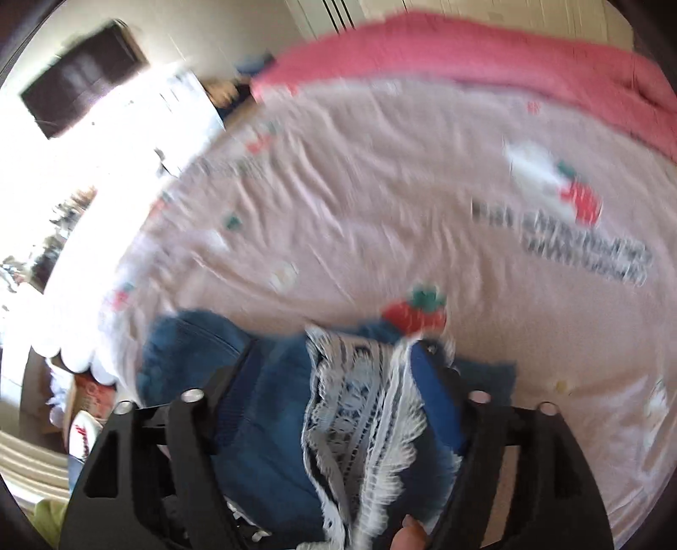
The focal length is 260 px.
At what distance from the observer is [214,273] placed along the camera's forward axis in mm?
340

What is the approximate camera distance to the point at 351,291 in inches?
10.25

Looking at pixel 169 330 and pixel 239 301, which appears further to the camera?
pixel 239 301

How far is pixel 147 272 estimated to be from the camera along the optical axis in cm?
39.5

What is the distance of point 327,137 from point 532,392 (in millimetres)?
474

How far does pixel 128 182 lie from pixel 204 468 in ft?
4.98

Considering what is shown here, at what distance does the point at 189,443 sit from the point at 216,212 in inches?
16.83

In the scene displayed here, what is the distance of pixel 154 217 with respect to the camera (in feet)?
1.59

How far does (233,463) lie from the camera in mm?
181

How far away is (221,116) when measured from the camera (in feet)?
4.34

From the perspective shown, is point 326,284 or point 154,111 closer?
point 326,284

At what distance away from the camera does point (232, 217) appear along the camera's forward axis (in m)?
0.38

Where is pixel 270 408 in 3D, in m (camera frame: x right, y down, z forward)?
(-0.057, 0.113, 0.202)

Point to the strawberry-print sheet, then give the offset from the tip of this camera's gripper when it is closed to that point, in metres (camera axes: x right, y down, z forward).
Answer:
(381,191), offset (0.056, -0.147, 0.183)

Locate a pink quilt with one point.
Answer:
(466, 55)

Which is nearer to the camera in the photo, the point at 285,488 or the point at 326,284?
the point at 285,488

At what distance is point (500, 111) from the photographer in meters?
0.32

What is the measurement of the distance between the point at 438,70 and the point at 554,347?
0.57 m

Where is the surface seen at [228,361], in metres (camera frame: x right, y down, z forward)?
(-0.101, 0.077, 0.219)
